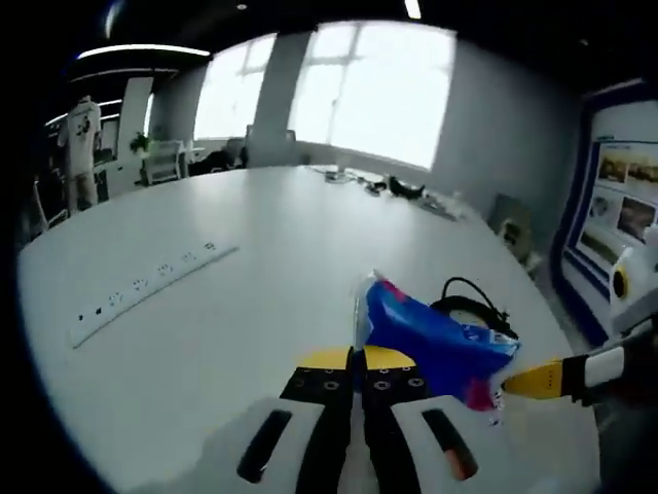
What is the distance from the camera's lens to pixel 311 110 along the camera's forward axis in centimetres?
215.5

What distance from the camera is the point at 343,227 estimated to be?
443mm

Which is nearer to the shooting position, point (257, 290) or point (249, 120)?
point (257, 290)

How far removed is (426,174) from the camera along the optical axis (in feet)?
6.497

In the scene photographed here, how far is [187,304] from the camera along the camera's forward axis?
17.3 cm

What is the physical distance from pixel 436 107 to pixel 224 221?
224.2 cm

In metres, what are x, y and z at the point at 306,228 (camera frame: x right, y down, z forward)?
(-0.081, -0.045, 0.403)

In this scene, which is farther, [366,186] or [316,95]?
[316,95]

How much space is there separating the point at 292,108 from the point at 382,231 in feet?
8.412

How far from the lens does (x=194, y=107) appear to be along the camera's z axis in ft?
8.435

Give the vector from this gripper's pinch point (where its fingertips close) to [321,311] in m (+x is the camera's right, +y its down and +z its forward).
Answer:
(-0.027, 0.010, 0.094)

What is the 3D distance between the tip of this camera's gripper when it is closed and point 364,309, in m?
0.021

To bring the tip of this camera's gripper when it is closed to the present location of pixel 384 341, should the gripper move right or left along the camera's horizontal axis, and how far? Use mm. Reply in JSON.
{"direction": "right", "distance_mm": 22}

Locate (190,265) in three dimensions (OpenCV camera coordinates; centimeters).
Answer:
(-20.6, 1.6, 22.6)

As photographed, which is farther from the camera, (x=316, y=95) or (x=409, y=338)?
(x=316, y=95)

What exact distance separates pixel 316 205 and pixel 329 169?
912 mm

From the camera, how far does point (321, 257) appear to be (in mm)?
316

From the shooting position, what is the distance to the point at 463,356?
0.375ft

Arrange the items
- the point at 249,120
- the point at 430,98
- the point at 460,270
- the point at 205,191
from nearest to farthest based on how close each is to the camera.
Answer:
1. the point at 460,270
2. the point at 205,191
3. the point at 430,98
4. the point at 249,120

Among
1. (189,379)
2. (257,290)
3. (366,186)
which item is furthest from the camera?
(366,186)

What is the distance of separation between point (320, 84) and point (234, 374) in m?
2.791

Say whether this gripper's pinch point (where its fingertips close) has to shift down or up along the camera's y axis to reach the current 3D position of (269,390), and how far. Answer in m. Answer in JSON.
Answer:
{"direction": "down", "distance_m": 0.050}

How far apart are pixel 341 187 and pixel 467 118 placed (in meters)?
1.731

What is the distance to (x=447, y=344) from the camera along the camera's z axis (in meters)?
0.115

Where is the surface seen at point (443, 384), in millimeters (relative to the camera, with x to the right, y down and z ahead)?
(60, 84, 112)

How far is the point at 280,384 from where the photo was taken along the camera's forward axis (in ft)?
0.442
